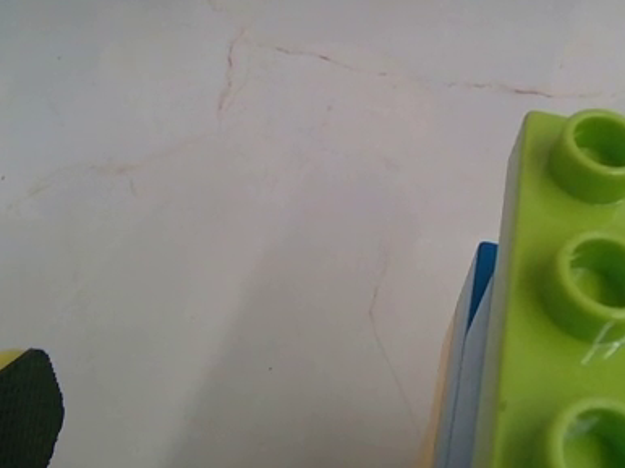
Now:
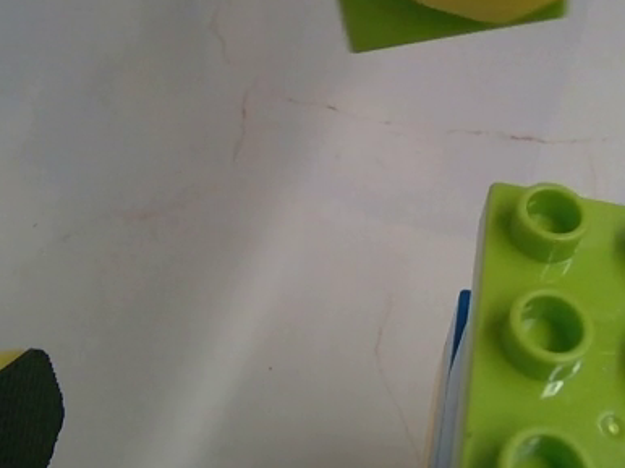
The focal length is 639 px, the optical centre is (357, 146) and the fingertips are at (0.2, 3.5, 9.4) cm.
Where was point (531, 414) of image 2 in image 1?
[584, 382]
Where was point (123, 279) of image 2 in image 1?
[99, 235]
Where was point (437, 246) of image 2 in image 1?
[438, 204]
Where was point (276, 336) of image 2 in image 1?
[263, 297]
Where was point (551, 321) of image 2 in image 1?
[602, 272]
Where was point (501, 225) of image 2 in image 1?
[540, 160]
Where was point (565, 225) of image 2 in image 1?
[619, 160]
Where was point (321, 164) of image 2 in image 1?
[313, 116]
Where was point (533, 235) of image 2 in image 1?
[583, 169]
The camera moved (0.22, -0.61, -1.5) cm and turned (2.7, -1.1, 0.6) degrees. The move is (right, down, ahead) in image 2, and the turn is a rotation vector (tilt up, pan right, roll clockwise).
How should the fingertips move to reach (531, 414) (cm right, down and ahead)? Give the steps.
Match in image 1: (584, 382)
Lens distortion: small
Corrected for the turn = (584, 382) rotated by (-2.7, 1.1, -0.6) degrees = (605, 416)
Parallax in x = 605 - 531 = 74 px
Pixels from centre = 605 - 357 = 248 px
Depth = (focal length * move right - pixels from centre * move ahead) / parallax = (639 * 0.22 - 248 * (-1.5)) / 74 = (140.58 - (-372)) / 74 = 512.58 / 74 = 6.9 cm
Right of the camera = (x - centre x) * depth / focal length = (531 - 357) * 6.9 / 639 = 1.9 cm
Down from the camera = (y - centre y) * depth / focal length = (414 - 146) * 6.9 / 639 = 2.9 cm
Offset = (right, down, depth) - fingertips = (1.9, 2.9, 6.9) - (0.2, 3.5, 9.4) = (1.7, -0.6, -2.5) cm
Between the fingers? maybe
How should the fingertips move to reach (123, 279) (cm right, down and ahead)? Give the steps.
Match in image 1: (99, 235)
Lens distortion: small
Corrected for the turn = (99, 235) rotated by (-2.7, 1.1, -0.6) degrees = (112, 268)
Parallax in x = 112 - 123 = -11 px
Pixels from centre = 112 - 357 = -245 px
Depth = (focal length * move right - pixels from centre * move ahead) / parallax = (639 * 0.22 - (-245) * (-1.5)) / (-11) = (140.58 - 367.5) / (-11) = -226.92 / (-11) = 20.6 cm
Right of the camera = (x - centre x) * depth / focal length = (123 - 357) * 20.6 / 639 = -7.5 cm
Down from the camera = (y - centre y) * depth / focal length = (279 - 146) * 20.6 / 639 = 4.3 cm
Offset = (right, down, depth) - fingertips = (-7.5, 4.3, 20.6) - (0.2, 3.5, 9.4) = (-7.7, 0.8, 11.2) cm
Between the fingers? no
